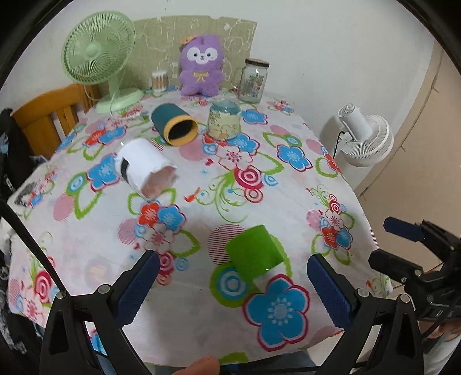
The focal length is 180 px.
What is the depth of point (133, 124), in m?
0.351
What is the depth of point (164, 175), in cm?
22.1
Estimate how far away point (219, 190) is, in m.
0.267
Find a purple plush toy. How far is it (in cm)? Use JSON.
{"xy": [201, 65], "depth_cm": 40.5}
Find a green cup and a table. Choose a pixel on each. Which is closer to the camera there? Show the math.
Green cup: pixel (253, 251), depth ≈ 16.7 cm
Table: pixel (288, 184), depth ≈ 29.7 cm
Comparison: 16.7 < 29.7
Closer: green cup
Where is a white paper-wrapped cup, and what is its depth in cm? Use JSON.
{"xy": [145, 169], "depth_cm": 19.2}
